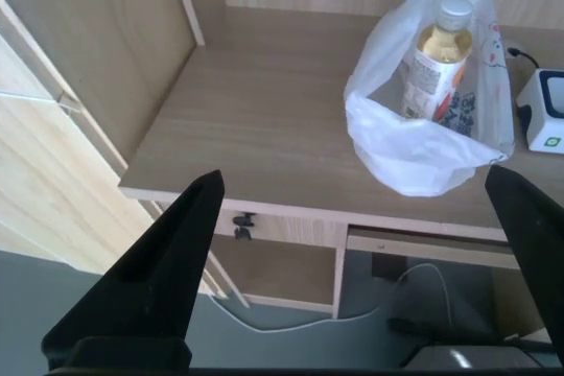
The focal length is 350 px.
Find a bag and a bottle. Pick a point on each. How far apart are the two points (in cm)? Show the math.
Bag: pixel (422, 156), depth ≈ 39.4 cm
Bottle: pixel (443, 48), depth ≈ 41.8 cm
Offset across the image ≈ 13.8 cm
Depth offset = 41.8 - 39.4 = 2.4 cm
Total distance = sqrt(offset across the image^2 + depth offset^2) = sqrt(13.8^2 + 2.4^2) = 14.0 cm
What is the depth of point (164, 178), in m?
0.476
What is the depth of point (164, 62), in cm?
57.1
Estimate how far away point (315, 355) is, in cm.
100.6
